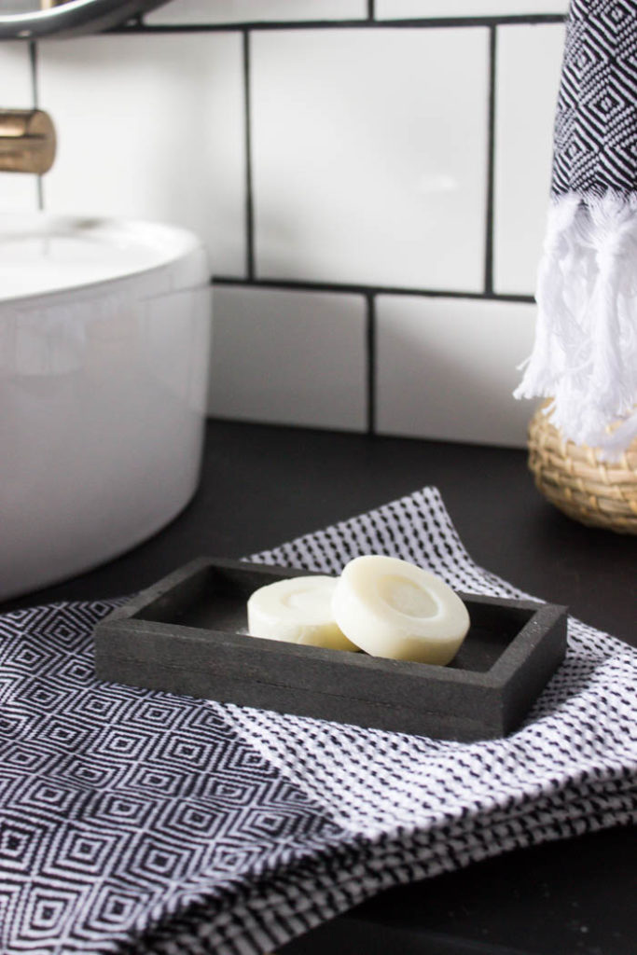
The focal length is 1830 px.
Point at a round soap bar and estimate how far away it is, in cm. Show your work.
Pixel: (399, 610)
Edges: (337, 584), (463, 639)
Span in the image = sqrt((463 - 337)^2 + (639 - 584)^2) = 137 px
True span ≈ 5.6 cm
Depth = focal length * true span / span in the image = 1830 * 5.6 / 137 = 74.8 cm
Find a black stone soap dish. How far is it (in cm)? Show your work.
Pixel: (327, 680)
Edges: (94, 634), (546, 684)
Span in the image = sqrt((546 - 94)^2 + (684 - 634)^2) = 455 px
True span ≈ 18.6 cm
Depth = focal length * true span / span in the image = 1830 * 18.6 / 455 = 74.8 cm
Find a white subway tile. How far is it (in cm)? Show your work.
Pixel: (524, 148)
Edges: (513, 291), (532, 28)
Span in the image = sqrt((532 - 513)^2 + (291 - 28)^2) = 264 px
True span ≈ 15.0 cm
Depth = focal length * true span / span in the image = 1830 * 15.0 / 264 = 104.0 cm
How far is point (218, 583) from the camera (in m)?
0.821
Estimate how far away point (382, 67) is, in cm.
106.5
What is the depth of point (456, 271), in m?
1.078
